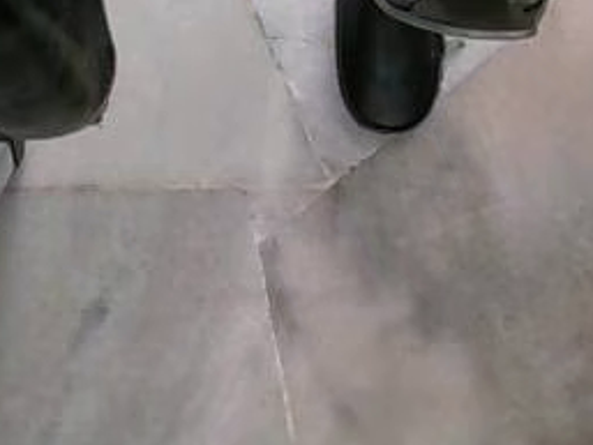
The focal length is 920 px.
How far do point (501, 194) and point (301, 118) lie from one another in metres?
0.143

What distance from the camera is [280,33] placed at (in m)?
0.620

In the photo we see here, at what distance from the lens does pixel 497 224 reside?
24.25 inches

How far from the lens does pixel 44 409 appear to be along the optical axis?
0.619 m

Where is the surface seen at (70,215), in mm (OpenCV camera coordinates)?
(-147, -5, 621)

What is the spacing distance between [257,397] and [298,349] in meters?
0.041

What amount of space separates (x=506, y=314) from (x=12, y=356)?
1.057 ft

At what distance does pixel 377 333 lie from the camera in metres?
0.616

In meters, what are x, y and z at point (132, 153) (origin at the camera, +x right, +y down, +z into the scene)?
(-0.107, -0.046, 0.621)

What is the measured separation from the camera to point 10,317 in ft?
2.035

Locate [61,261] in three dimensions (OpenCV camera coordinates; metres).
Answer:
(-0.152, 0.025, 0.621)

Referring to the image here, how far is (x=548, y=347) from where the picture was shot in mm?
613

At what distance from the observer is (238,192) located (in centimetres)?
62.0

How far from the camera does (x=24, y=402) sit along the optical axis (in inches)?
24.39

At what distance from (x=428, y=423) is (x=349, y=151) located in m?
0.186

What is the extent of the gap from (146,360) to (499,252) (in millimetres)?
242

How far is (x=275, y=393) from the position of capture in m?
0.617

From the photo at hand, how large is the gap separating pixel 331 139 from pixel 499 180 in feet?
0.380
